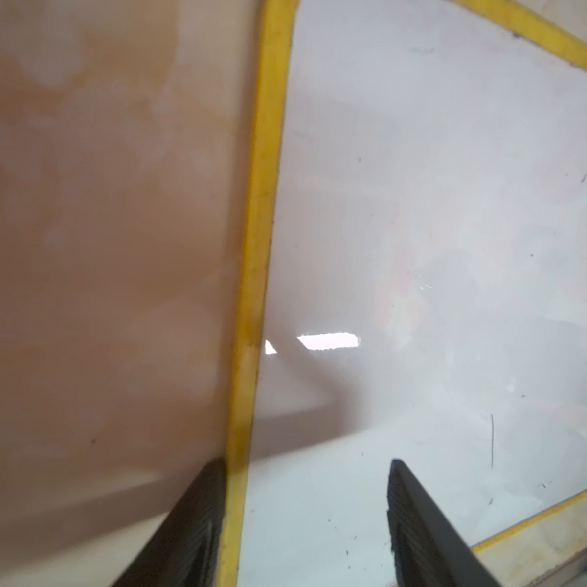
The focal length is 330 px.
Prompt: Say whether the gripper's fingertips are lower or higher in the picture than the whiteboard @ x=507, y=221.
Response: Lower

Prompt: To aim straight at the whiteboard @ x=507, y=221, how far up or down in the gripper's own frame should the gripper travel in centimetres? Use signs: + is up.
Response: 6

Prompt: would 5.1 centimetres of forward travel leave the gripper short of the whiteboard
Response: No

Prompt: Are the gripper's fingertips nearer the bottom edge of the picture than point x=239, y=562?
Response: No

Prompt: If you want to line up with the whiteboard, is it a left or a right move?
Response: right

